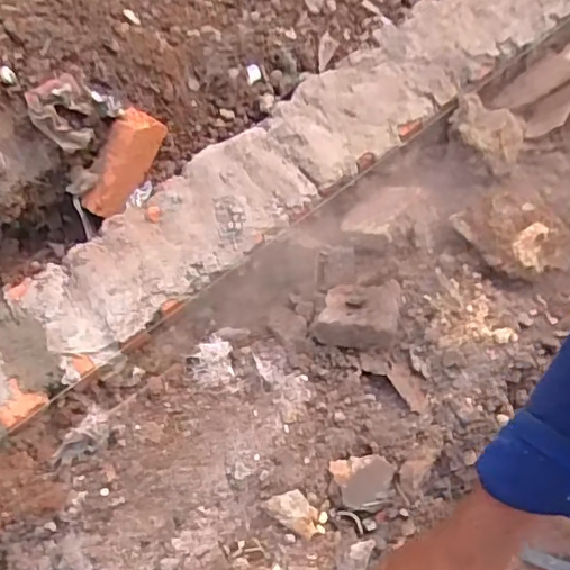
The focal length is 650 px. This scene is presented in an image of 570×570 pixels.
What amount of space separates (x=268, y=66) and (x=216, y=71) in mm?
83

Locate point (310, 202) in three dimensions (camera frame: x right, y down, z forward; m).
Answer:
(0.037, -0.114, 1.012)

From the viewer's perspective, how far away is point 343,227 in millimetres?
1032

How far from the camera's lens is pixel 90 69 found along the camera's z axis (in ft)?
3.12

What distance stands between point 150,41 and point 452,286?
22.30 inches

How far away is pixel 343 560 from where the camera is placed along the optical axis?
75.9cm

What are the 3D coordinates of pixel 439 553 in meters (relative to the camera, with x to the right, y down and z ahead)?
(0.102, 0.178, 0.411)

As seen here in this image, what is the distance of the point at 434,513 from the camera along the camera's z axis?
2.594 feet

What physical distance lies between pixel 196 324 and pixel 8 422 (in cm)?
30.4

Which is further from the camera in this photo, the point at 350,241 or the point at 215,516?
the point at 350,241

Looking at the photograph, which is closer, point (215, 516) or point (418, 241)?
point (215, 516)

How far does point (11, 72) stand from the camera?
899mm

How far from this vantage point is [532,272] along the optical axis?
3.112 ft

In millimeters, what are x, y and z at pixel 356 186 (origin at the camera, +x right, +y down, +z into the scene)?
(110, -144, 1062)

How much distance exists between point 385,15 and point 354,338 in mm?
565

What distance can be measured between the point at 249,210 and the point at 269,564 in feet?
1.66

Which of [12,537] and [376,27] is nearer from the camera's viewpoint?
[12,537]

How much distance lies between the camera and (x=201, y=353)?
938mm

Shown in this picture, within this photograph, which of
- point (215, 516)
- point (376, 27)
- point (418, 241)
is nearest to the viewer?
point (215, 516)

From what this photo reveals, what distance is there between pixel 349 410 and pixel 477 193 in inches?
16.55

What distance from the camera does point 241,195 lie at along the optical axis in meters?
1.00

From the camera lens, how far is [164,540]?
0.74 metres

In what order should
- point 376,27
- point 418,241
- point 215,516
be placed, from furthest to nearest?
point 376,27 > point 418,241 > point 215,516
